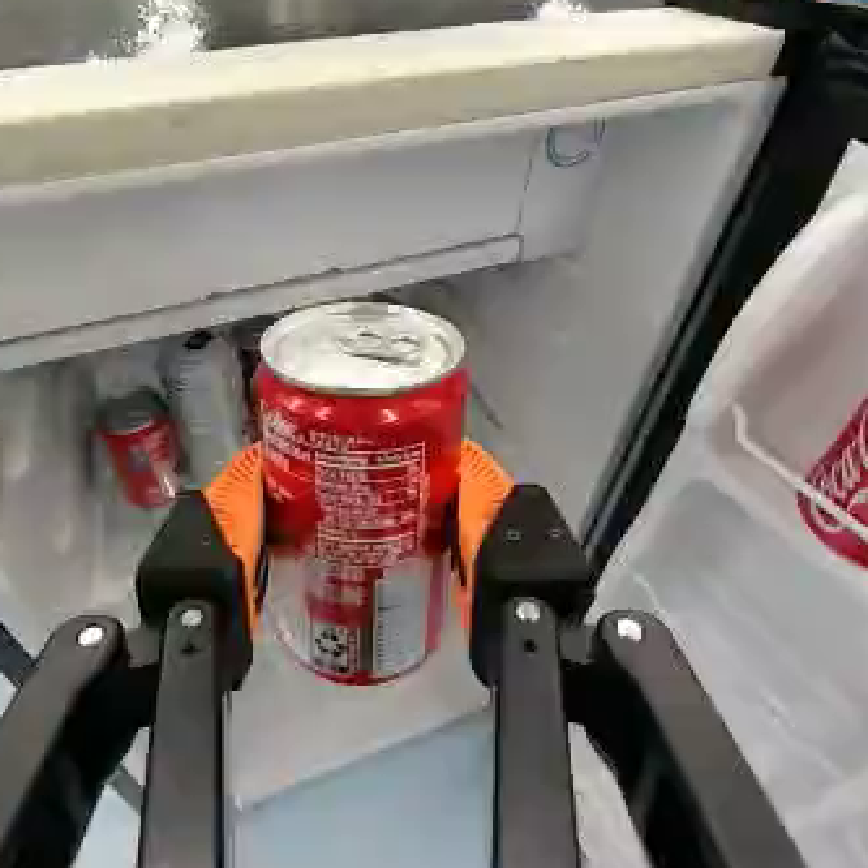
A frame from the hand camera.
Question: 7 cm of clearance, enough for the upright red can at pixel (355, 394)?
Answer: yes

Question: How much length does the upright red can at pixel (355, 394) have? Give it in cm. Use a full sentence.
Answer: Measured along its longest side, the upright red can at pixel (355, 394) is about 10.9 cm.

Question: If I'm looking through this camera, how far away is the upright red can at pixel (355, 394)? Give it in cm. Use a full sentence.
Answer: From the viewpoint of this photo, the upright red can at pixel (355, 394) is 14.4 cm away.

